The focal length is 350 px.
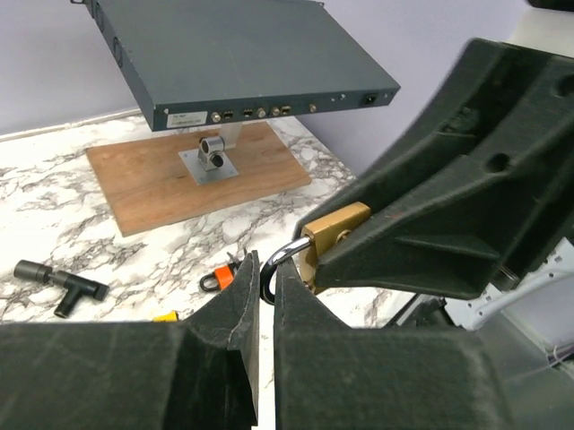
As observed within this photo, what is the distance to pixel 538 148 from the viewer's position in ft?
0.392

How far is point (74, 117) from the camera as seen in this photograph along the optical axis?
29.21 inches

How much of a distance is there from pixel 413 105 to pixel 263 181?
1.264 feet

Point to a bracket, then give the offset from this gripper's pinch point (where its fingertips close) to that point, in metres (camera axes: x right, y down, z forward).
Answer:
(213, 157), offset (-0.150, -0.148, 0.579)

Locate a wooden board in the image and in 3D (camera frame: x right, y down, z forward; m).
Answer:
[197,184], at (-0.190, -0.073, 0.729)

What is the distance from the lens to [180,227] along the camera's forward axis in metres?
0.666

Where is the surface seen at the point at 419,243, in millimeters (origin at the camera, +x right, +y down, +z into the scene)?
(53, 10, 143)

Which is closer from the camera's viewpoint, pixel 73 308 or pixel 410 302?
pixel 73 308

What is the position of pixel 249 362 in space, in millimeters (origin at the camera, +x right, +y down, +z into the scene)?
(-7, 24, 59)

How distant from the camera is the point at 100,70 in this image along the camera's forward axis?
0.705 metres

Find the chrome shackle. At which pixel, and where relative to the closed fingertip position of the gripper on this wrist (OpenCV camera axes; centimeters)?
(283, 257), offset (0.4, -0.4, -1.4)

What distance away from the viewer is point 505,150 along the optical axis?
0.126m

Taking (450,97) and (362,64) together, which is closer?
(450,97)

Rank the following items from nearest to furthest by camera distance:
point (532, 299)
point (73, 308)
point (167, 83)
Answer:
1. point (167, 83)
2. point (73, 308)
3. point (532, 299)

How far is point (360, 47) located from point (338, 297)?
48.4cm

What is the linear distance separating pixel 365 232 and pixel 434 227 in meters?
0.030

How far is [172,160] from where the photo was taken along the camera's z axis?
2.443 ft

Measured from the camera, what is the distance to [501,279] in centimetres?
15.7

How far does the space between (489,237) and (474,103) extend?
5.8 centimetres

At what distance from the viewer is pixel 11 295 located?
505 mm
